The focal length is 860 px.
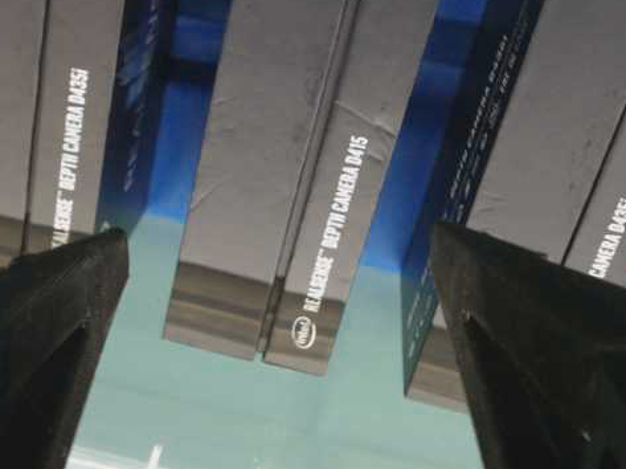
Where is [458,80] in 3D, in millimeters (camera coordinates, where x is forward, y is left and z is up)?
(331, -56, 59)

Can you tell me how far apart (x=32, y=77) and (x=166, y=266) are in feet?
0.41

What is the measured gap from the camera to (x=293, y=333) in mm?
270

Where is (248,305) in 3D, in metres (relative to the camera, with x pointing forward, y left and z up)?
(0.268, 0.020, -0.022)

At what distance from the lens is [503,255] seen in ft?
0.43

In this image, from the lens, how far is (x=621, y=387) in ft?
0.29

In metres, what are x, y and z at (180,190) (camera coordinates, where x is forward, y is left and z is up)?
(0.351, 0.054, 0.018)

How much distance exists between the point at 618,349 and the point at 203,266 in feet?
0.60

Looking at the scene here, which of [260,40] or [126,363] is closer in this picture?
[260,40]

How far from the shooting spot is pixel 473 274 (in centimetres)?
13.5

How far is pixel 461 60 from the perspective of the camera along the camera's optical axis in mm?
328

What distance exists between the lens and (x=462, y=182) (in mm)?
269

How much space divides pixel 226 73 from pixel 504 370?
0.433 ft

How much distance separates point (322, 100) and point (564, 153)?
6.8 cm

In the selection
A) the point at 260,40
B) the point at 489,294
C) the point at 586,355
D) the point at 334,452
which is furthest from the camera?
the point at 334,452

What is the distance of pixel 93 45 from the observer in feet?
0.78

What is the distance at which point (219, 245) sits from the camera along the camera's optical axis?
0.26 meters

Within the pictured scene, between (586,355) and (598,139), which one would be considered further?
(598,139)

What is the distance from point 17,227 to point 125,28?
0.07m

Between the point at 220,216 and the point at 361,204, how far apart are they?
0.04 m

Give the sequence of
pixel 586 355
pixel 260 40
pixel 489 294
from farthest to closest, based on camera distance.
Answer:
pixel 260 40, pixel 489 294, pixel 586 355

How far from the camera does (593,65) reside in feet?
0.75
